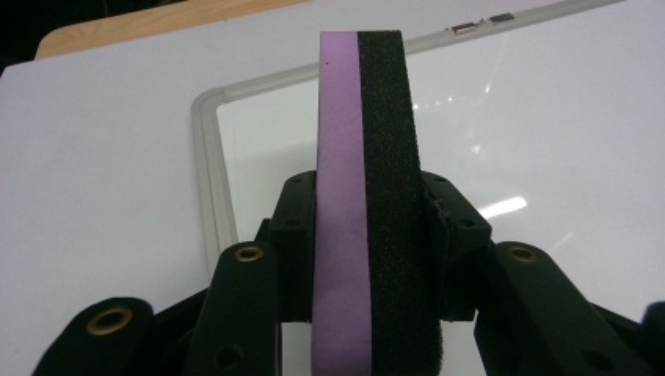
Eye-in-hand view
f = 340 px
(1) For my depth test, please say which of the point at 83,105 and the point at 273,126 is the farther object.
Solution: The point at 83,105.
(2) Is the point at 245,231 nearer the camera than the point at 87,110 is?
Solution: Yes.
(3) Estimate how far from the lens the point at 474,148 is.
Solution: ~20.5 cm.
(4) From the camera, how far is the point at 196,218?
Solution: ~20.3 cm.
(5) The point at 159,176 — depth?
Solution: ~22.2 cm.
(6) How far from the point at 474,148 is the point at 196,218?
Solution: ~17.2 cm.
